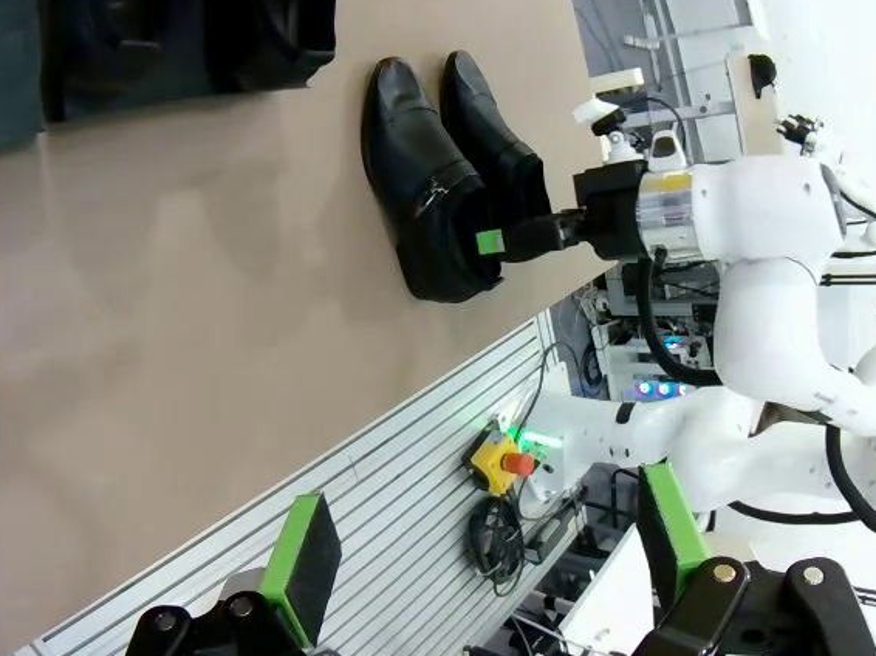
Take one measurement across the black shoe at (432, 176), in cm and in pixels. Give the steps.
True span ≈ 10.2 cm
Edges: (378, 197), (470, 163)
Span in pixels = sqrt((470 - 378)^2 + (197 - 163)^2) = 98 px
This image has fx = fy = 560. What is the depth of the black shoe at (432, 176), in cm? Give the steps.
Depth = focal length * true span / span in pixels = 560 * 10.2 / 98 = 58.3 cm
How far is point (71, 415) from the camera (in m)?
0.345
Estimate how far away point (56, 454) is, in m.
0.333
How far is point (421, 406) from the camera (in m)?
0.839
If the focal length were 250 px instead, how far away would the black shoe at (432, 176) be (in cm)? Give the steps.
Depth = focal length * true span / span in pixels = 250 * 10.2 / 98 = 26.0 cm
